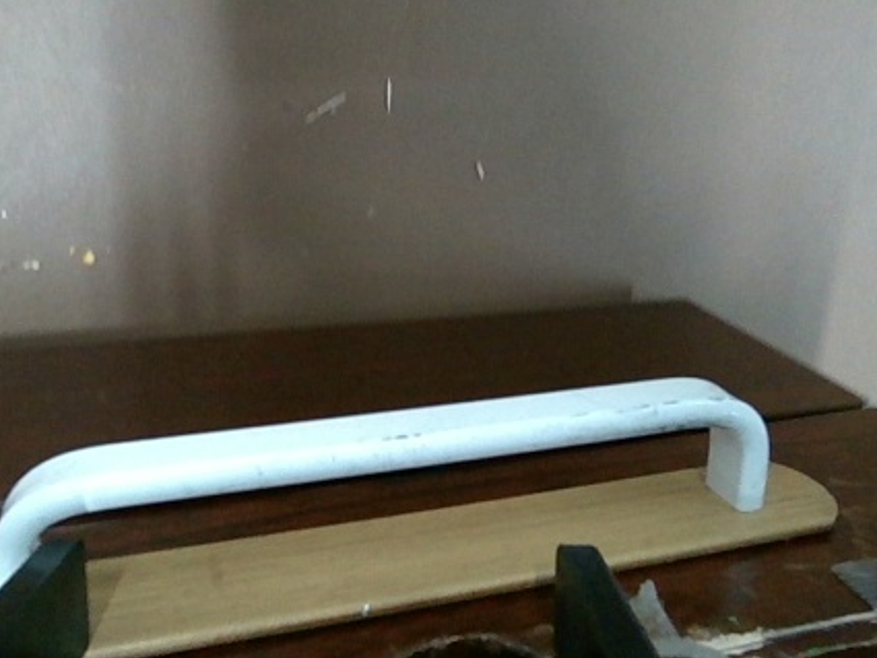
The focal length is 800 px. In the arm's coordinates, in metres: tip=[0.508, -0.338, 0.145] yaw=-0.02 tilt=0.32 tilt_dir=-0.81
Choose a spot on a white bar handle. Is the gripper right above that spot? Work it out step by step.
White bar handle: at (388, 450)
Going straight down, the gripper lands at: (321, 564)
Error right in the picture ≈ 0.014 m
Error up in the picture ≈ 0.025 m
Picture right, in the arm's axes = (cos(yaw), sin(yaw)) = (cos(-0.02), sin(-0.02)) = (1.000, -0.020)
Picture up, in the arm's axes = (-sin(yaw), cos(yaw)) = (0.020, 1.000)
Move = error right · picture right + error up · picture up = 0.014 · (1.000, -0.020) + 0.025 · (0.020, 1.000) = (0.015, 0.025) m
Goal = tip + move = (0.508, -0.338) + (0.015, 0.025) = (0.523, -0.313) m
Length of the move = √(0.015² + 0.025²) = 0.029 m
Lined up (within 0.02 m)? 0.029 ≥ 0.02, so no
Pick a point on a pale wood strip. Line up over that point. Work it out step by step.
Pale wood strip: at (405, 562)
Going straight down, the gripper lands at: (321, 564)
Error right in the picture ≈ 0.017 m
Error up in the picture ≈ -0.002 m
Picture right, in the arm's axes = (cos(yaw), sin(yaw)) = (cos(-0.02), sin(-0.02)) = (1.000, -0.020)
Picture up, in the arm's axes = (-sin(yaw), cos(yaw)) = (0.020, 1.000)
Move = error right · picture right + error up · picture up = 0.017 · (1.000, -0.020) + (-0.002) · (0.020, 1.000) = (0.017, -0.002) m
Goal = tip + move = (0.508, -0.338) + (0.017, -0.002) = (0.525, -0.340) m
Length of the move = √(0.017² + (-0.002)²) = 0.017 m
Lined up before moving (within 0.02 m)? 0.017 < 0.02, so yes
